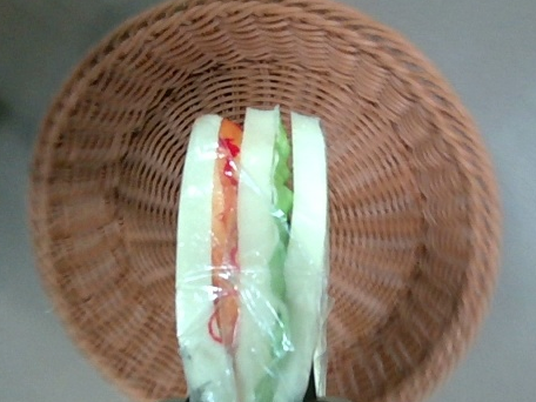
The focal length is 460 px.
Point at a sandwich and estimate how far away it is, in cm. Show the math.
Location: (248, 283)
Edges: (175, 289), (326, 289)
Size in pixels = 326 − 175 = 151 px
Actual size ≈ 3.9 cm
Depth = focal length × actual size ÷ size in pixels = 460 × 3.9 ÷ 151 = 11.9 cm
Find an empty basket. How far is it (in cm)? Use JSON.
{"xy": [410, 142], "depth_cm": 28.7}
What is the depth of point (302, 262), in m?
0.121
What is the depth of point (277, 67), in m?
0.294
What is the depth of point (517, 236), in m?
0.315
